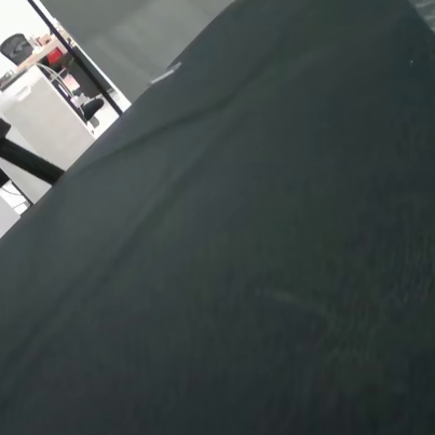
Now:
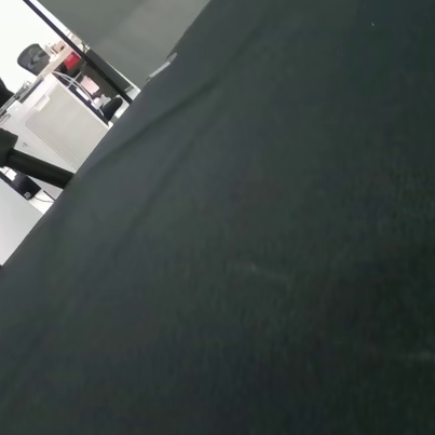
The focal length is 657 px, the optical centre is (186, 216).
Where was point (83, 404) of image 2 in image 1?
[84, 418]
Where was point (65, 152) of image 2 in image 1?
[41, 146]
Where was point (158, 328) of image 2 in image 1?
[172, 347]
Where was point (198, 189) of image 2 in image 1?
[213, 205]
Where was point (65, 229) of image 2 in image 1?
[56, 227]
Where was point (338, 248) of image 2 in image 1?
[388, 288]
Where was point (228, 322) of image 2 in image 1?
[257, 351]
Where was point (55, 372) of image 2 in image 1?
[48, 379]
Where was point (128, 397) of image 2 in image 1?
[139, 418]
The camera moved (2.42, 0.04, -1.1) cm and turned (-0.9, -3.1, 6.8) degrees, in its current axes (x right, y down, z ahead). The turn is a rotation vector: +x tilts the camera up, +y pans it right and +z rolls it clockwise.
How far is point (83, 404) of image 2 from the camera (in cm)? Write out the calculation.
Same point in image 1: (84, 418)
Lens distortion: small
With the camera's turn undone = (84, 418) rotated by (0.9, 3.1, -6.8) degrees = (144, 414)
Shift in x = 144 - 83 = 61 px
Pixels from centre = 144 - 186 = -42 px
Depth = (focal length * move right - pixels from centre * move ahead) / shift = (657 * 2.42 - (-42) * (-1.1)) / 61 = (1589.94 - 46.2) / 61 = 1543.74 / 61 = 25.3 cm
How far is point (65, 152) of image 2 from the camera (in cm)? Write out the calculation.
Same point in image 1: (41, 146)
Lens distortion: small
With the camera's turn undone = (41, 146) rotated by (0.9, 3.1, -6.8) degrees = (70, 152)
Shift in x = 70 - 65 = 5 px, too small to triangulate
Depth: about 266.1 cm
